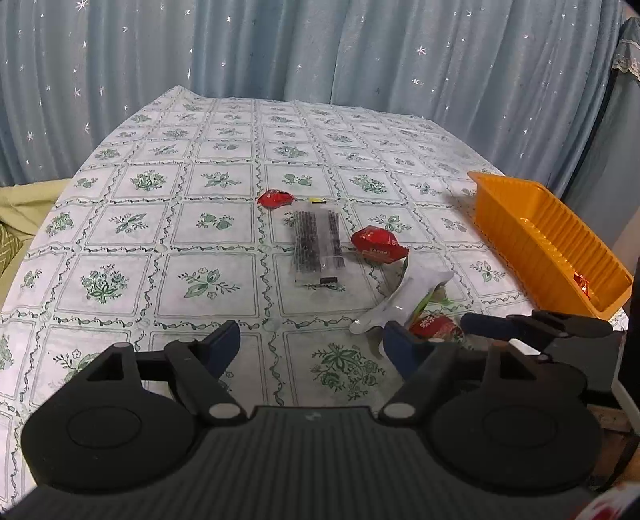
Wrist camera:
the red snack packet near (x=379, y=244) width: 4.0 cm
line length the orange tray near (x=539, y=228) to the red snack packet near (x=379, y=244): 36.8 cm
